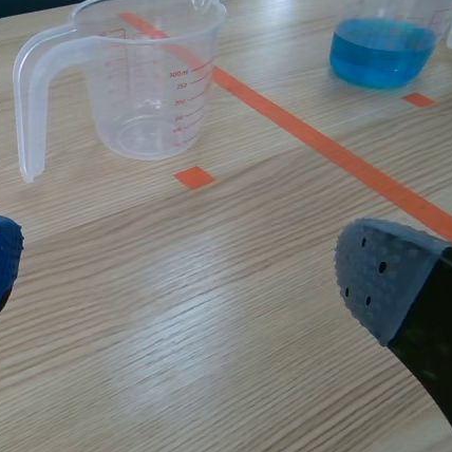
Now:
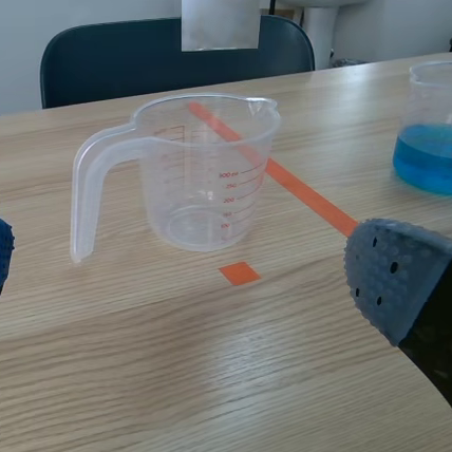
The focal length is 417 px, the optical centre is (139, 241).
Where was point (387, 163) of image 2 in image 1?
[323, 61]
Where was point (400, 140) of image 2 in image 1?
[337, 36]
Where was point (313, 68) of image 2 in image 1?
out of view
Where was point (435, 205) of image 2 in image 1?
[369, 99]
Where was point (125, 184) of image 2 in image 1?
[66, 100]
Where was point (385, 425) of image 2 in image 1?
[339, 295]
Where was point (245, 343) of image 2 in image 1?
[208, 241]
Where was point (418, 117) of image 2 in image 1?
[355, 9]
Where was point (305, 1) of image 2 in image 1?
out of view
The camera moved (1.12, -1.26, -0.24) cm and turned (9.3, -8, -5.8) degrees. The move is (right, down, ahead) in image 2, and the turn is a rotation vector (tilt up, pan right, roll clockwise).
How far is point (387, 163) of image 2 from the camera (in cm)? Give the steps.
Match in image 1: (323, 61)
Lens distortion: small
Corrected for the turn = (323, 61) rotated by (-9.3, 8, 5.8) degrees = (400, 149)
Parallax in y = 149 - 163 = -14 px
Pixels from centre = 149 - 241 = -92 px
Depth = (focal length * move down - pixels from centre * move ahead) / parallax = (417 * (-1.26) - (-92) * (-0.24)) / (-14) = (-525.42 - 22.08) / (-14) = -547.5 / (-14) = 39.1 cm
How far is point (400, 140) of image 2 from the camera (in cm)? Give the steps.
Match in image 1: (337, 36)
Lens distortion: small
Corrected for the turn = (337, 36) rotated by (-9.3, 8, 5.8) degrees = (416, 125)
Parallax in x = 416 - 400 = 16 px
Pixels from centre = 416 - 139 = 277 px
Depth = (focal length * move right - pixels from centre * move ahead) / parallax = (417 * 1.12 - 277 * (-0.24)) / 16 = (467.04 - (-66.48)) / 16 = 533.52 / 16 = 33.3 cm
